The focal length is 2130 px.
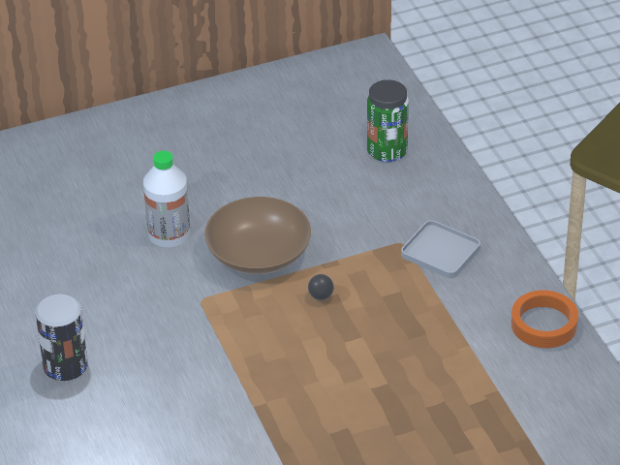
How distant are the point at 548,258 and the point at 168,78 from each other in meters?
1.244

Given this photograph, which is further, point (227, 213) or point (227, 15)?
point (227, 15)

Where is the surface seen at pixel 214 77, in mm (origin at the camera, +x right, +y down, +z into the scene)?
(-163, -265, 3652)

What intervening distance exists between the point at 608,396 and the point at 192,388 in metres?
0.605

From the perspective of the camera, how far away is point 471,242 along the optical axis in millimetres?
3330

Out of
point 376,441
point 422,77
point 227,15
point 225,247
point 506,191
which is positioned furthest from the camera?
point 422,77

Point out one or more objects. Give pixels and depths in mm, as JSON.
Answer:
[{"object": "tray", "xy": [440, 249], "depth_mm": 3320}, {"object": "jar", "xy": [387, 120], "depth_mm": 3415}]

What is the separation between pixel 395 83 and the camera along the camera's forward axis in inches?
134.98

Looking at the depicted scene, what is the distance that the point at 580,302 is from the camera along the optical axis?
4459 millimetres

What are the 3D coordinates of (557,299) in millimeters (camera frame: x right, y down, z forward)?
(372, 101, 3208)

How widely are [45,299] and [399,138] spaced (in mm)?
689

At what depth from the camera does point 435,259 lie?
3.304m

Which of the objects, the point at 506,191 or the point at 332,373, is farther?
the point at 506,191

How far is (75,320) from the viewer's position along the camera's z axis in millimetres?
3056

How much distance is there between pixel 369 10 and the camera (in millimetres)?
3694

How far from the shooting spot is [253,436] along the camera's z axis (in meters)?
3.042

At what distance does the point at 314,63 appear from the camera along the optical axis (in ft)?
12.066

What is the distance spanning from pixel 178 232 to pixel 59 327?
0.344m
